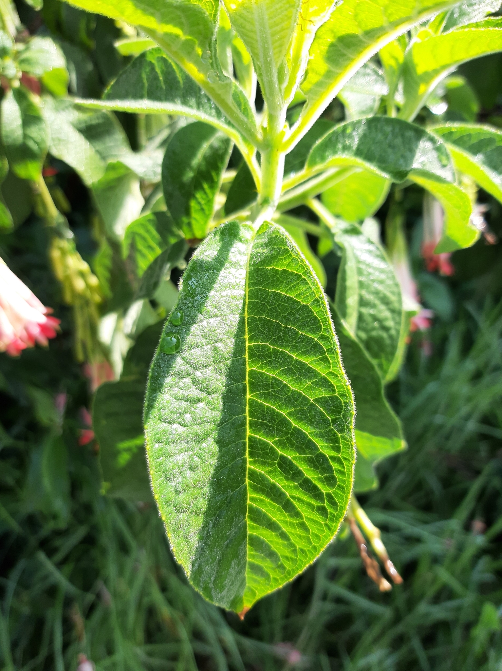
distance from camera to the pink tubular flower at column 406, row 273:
10.4 inches
